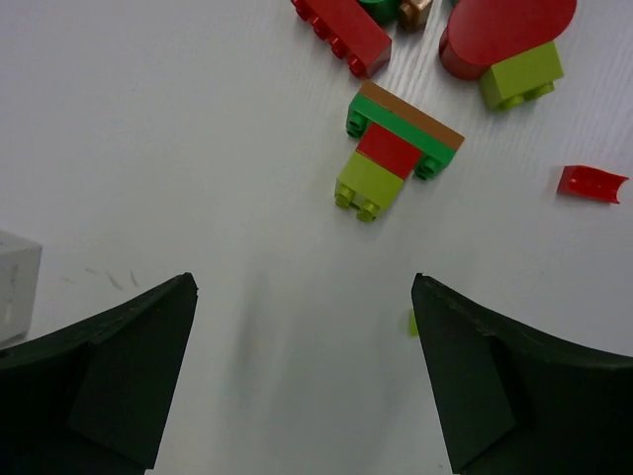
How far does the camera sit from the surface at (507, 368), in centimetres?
Approximately 7.7 centimetres.

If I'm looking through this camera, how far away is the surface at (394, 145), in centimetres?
It's about 20.0 centimetres away.

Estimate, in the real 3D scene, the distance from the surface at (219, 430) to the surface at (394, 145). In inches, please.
It's about 9.7 inches.

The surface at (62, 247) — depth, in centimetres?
Maybe 29.4 centimetres.

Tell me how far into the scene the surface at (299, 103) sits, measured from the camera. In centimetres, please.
Close to 24.9 centimetres.

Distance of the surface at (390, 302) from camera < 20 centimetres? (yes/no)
no

